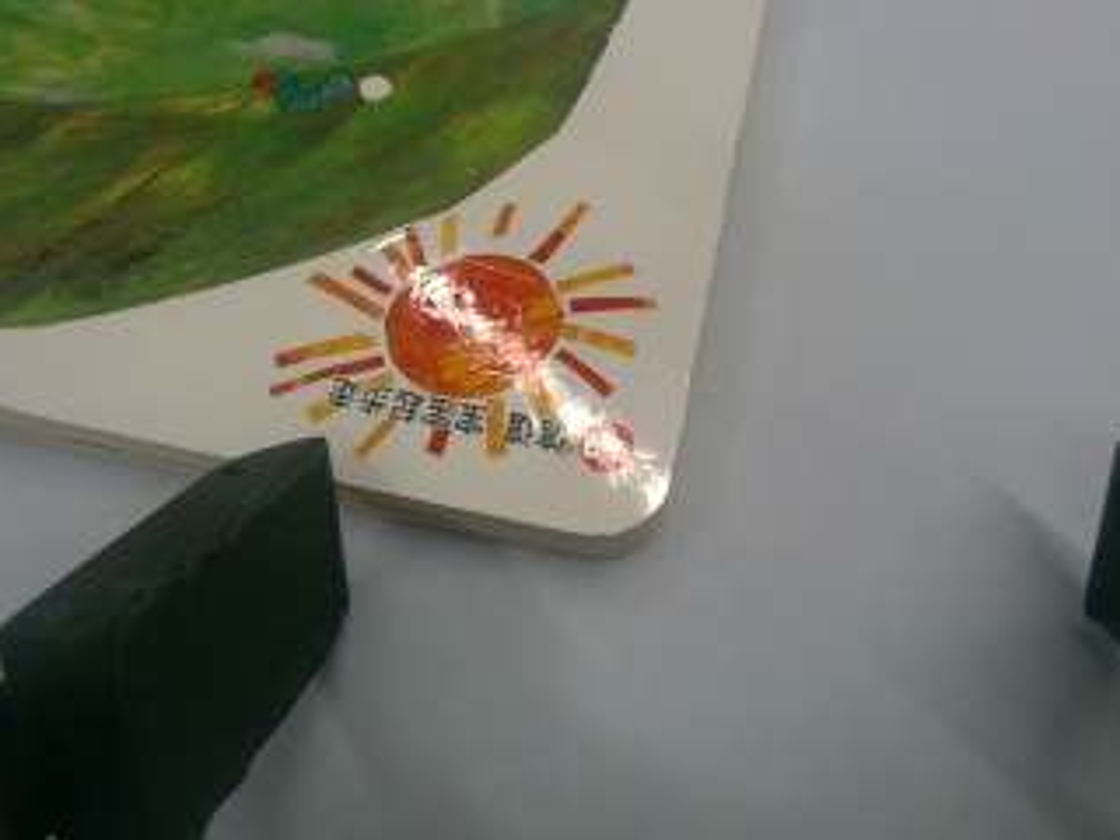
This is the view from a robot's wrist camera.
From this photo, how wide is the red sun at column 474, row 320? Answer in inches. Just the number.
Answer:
1.0
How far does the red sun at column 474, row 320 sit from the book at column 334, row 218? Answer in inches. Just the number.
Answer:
1.2
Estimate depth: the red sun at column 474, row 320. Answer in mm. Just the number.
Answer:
108
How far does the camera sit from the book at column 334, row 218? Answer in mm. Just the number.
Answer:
118
